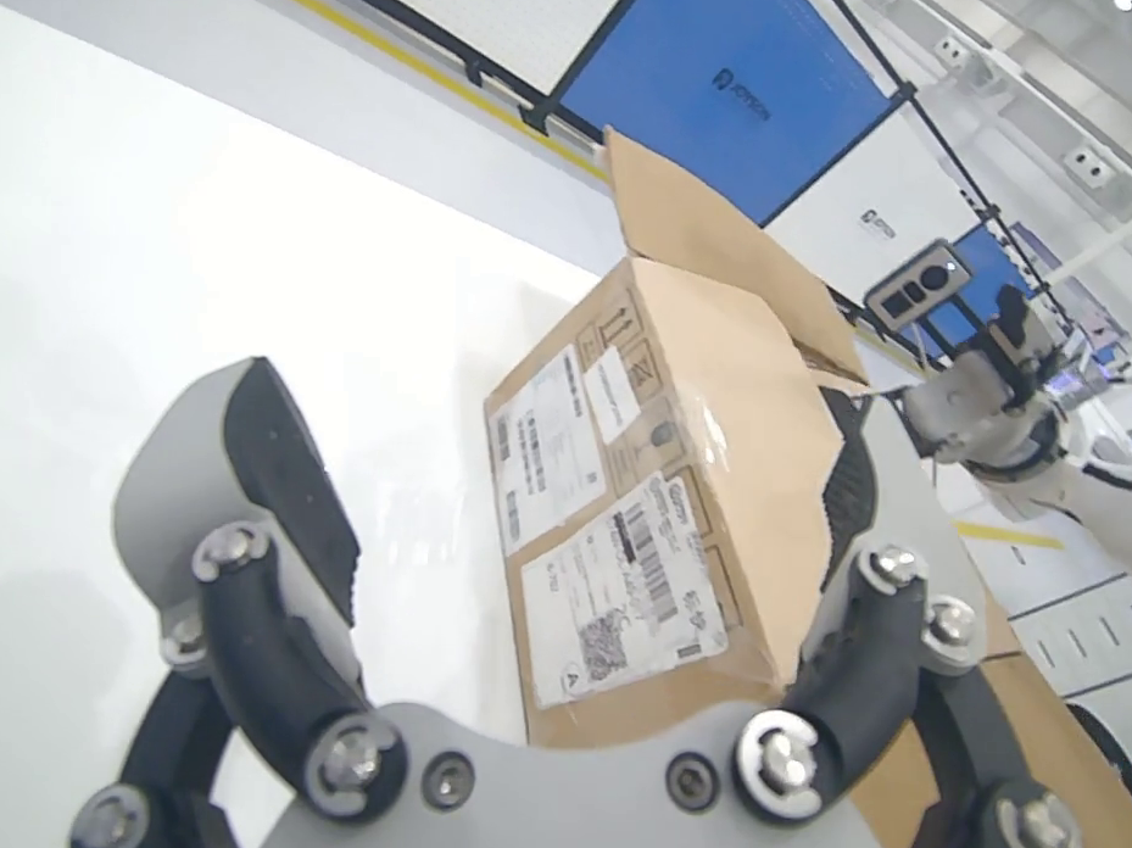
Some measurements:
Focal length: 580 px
Query: What's the as-the-crow-flies distance from the box located at (663, 445) to the white barcode label located at (620, 606)? Give it in centimeters. Number only.
Result: 7.8
Query: How wide is the white barcode label located at (620, 606), so I know how far to open the claw? Give it in centimeters. Number only.
Result: 7.6
